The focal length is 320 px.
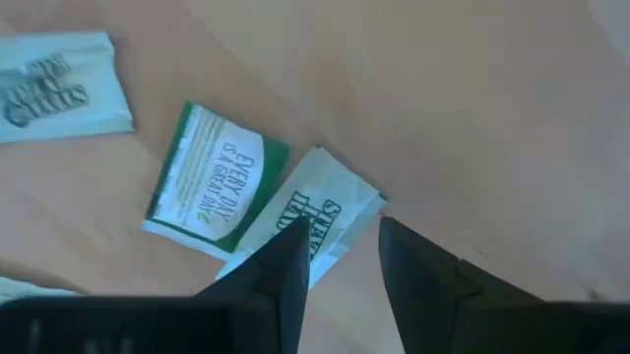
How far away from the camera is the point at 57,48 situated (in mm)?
112

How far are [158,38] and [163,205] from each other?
0.198ft

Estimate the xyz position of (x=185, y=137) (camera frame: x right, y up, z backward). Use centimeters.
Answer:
(-4.7, 1.4, -11.7)

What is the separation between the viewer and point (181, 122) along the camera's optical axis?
0.380 feet

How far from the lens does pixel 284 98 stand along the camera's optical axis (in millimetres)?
115

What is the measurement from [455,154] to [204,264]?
0.350 ft

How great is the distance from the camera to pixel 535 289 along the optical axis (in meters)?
0.128

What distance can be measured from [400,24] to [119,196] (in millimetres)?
122

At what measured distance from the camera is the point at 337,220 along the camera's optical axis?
0.124 m

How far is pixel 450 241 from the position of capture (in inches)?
4.91

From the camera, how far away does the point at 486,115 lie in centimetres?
11.3

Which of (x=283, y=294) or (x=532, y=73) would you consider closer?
(x=283, y=294)

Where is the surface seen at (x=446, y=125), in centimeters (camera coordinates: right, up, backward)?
(4.7, 1.8, -11.5)

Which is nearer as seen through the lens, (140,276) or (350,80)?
(350,80)

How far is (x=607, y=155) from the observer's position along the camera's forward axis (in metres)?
0.115

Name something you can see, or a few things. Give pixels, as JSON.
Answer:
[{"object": "packet", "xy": [315, 212]}]

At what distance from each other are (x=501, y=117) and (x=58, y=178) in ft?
0.552
